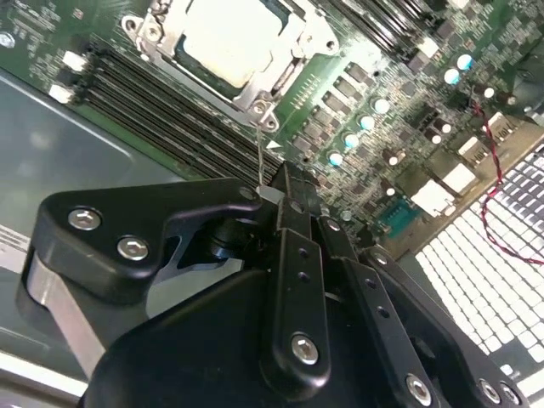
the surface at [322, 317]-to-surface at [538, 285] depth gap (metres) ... 0.072
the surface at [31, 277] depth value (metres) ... 0.073
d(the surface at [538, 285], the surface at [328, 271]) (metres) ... 0.107
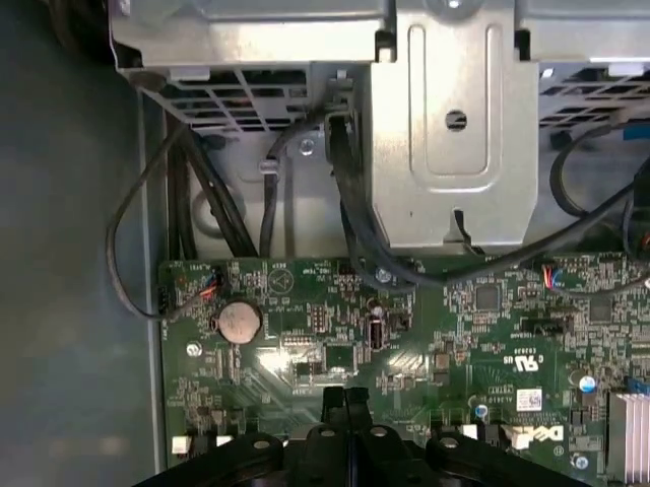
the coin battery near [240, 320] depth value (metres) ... 0.193
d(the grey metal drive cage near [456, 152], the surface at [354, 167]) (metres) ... 0.031
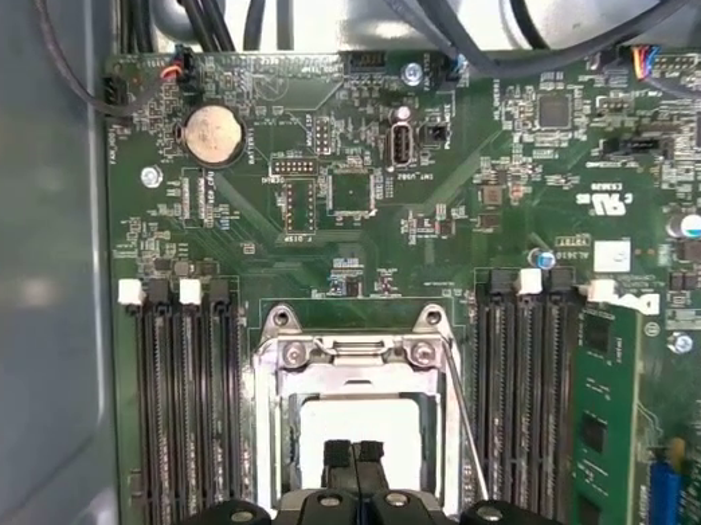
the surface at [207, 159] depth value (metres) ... 0.184
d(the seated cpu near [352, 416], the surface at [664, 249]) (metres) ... 0.130
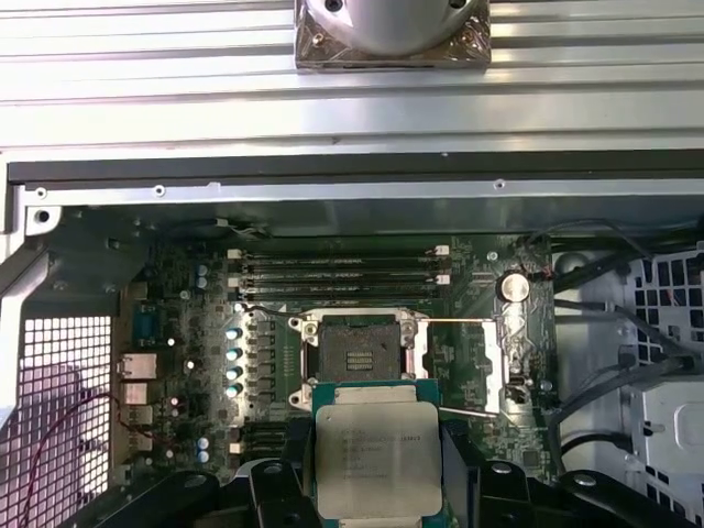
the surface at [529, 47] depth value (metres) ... 0.352
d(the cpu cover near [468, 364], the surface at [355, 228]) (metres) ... 0.128
